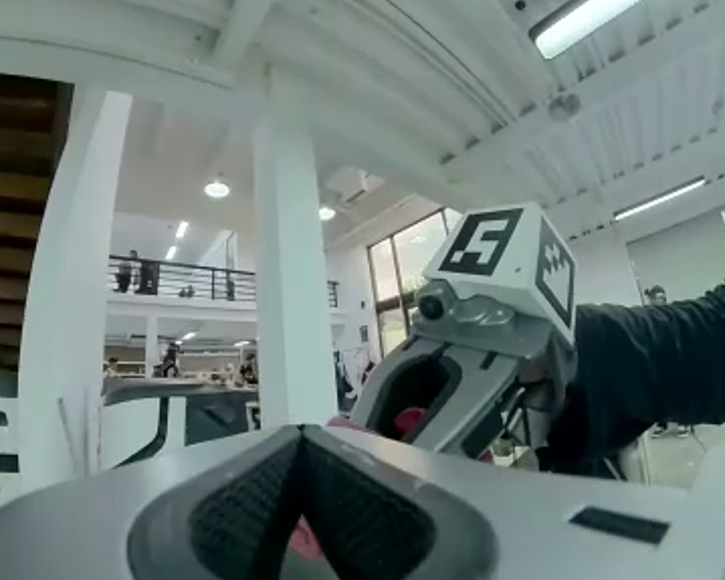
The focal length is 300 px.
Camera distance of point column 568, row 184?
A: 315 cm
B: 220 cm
A

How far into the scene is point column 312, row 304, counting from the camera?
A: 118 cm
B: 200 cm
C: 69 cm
A

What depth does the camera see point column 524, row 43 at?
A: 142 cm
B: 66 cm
A

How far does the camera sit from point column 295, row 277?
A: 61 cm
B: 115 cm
B

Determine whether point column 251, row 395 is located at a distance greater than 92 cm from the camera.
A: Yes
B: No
A

